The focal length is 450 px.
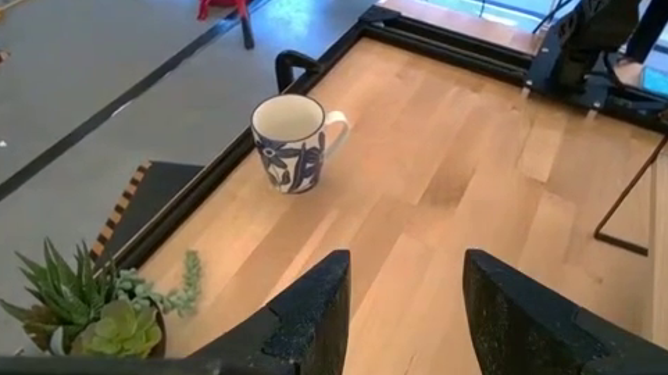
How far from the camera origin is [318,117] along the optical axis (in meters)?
0.533

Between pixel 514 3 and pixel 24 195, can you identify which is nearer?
pixel 24 195

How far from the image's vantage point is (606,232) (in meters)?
0.550

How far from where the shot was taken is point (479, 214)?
1.877 ft

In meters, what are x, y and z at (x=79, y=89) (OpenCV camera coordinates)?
(-1.166, -0.451, 2.136)

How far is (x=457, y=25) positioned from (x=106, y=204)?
55.89 inches

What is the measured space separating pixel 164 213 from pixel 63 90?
1.938 metres

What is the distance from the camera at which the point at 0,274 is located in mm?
1520

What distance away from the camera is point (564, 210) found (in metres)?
0.573

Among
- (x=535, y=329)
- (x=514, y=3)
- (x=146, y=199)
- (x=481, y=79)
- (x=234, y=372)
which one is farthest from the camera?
(x=514, y=3)

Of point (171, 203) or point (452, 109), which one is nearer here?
point (171, 203)

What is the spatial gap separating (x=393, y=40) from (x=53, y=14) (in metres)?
2.483

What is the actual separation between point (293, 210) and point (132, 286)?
20.6 centimetres

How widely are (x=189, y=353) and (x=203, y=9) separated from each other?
2.485 meters

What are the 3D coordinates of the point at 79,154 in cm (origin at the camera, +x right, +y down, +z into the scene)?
(-101.8, -13.1, 186.6)

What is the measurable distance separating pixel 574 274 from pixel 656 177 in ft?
0.497

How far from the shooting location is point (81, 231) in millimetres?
1622

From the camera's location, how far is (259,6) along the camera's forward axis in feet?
8.629

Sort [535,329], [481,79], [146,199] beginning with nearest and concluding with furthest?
[535,329] < [481,79] < [146,199]

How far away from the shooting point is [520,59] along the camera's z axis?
762 millimetres

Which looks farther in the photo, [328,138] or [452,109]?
[452,109]

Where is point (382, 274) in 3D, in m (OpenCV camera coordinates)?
(0.057, 0.101, 0.520)

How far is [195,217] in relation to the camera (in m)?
0.573
